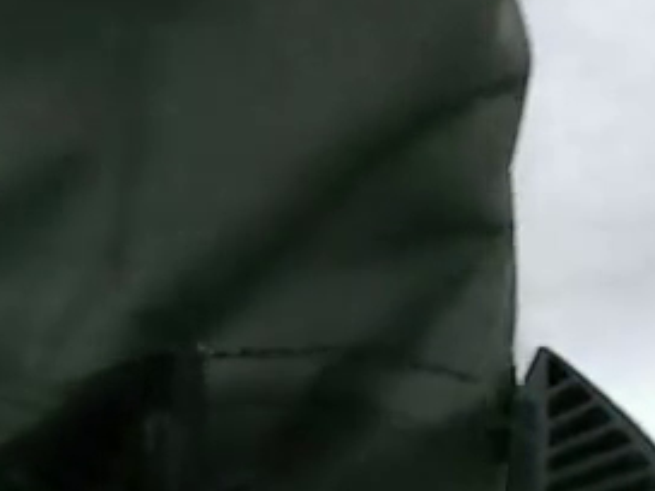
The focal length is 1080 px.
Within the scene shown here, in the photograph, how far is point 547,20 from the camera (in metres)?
0.111

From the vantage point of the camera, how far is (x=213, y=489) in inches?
4.81

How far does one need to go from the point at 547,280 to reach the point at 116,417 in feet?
0.166

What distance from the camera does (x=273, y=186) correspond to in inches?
4.48

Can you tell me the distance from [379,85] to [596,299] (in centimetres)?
3.8

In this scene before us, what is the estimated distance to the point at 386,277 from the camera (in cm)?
11.8

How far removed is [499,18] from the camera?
0.355 feet

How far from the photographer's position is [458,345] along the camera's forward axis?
0.119 meters

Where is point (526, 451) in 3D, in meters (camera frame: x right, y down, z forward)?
(0.020, 0.021, 0.114)

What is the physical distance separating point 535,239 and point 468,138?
0.64 inches

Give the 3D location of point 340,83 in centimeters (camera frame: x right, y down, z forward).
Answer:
(0.1, -1.6, 10.9)

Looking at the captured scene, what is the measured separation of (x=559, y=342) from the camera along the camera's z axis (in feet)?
0.423

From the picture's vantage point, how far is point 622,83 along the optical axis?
115mm

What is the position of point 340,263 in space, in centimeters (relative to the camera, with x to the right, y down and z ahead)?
(0.1, 0.2, 11.9)

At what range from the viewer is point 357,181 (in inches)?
4.54

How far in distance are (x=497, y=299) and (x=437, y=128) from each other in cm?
2.0
